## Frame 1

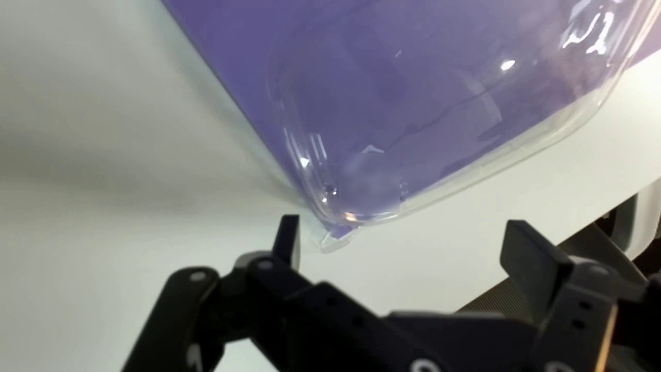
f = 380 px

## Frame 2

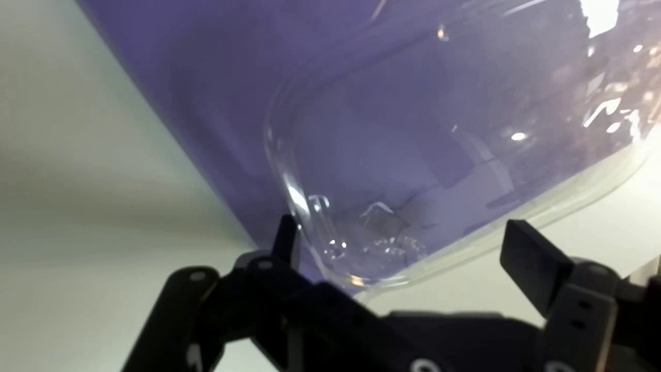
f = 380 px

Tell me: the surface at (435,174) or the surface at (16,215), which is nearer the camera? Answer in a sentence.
Comparing the surface at (435,174) and the surface at (16,215), the smaller distance from the camera belongs to the surface at (16,215).
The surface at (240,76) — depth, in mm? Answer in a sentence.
The camera is separated from the surface at (240,76) by 131 mm.
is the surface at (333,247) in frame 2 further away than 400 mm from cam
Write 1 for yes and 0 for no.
0
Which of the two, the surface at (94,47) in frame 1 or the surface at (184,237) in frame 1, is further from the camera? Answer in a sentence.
For the surface at (94,47) in frame 1 versus the surface at (184,237) in frame 1, the deeper object is the surface at (184,237) in frame 1.
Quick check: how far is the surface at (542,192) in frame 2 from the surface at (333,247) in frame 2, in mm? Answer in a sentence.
Measured in 3D, the distance from the surface at (542,192) in frame 2 to the surface at (333,247) in frame 2 is 117 mm.
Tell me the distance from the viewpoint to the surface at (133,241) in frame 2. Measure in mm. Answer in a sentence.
Looking through the camera, the surface at (133,241) in frame 2 is about 150 mm away.
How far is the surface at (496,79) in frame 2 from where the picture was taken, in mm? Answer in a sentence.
The distance between the lens and the surface at (496,79) in frame 2 is 161 mm.
